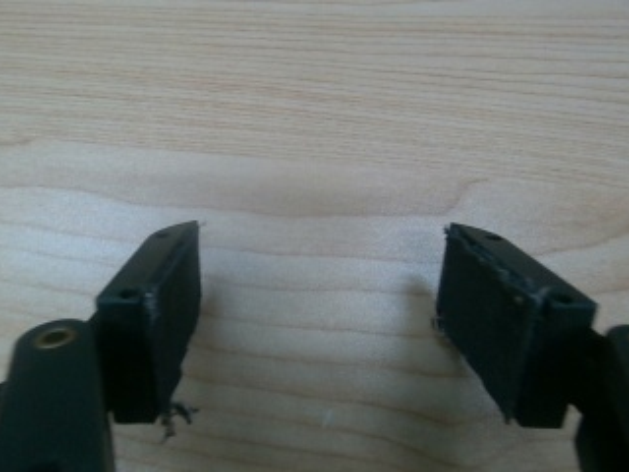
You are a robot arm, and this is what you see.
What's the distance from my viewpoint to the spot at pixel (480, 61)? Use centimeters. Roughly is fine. 15
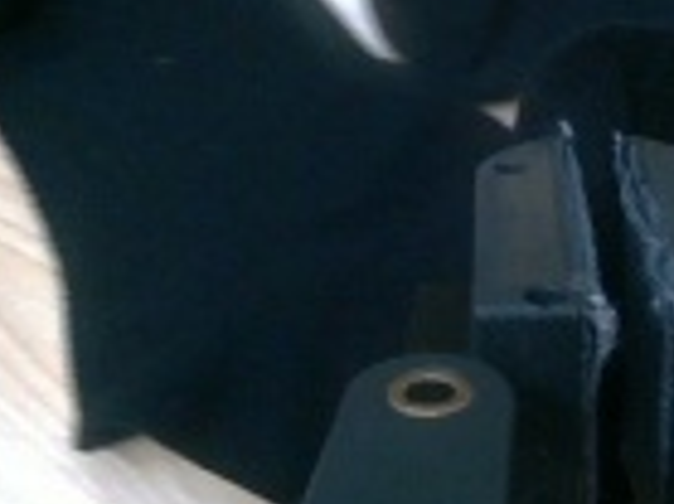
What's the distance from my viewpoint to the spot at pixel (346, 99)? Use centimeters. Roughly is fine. 21
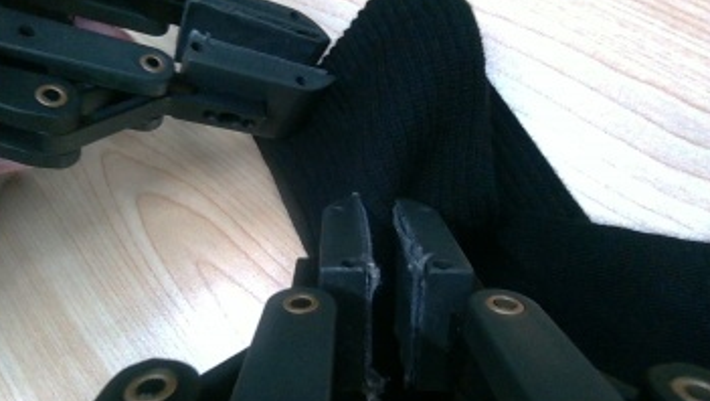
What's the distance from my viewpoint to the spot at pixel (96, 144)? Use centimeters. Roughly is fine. 18
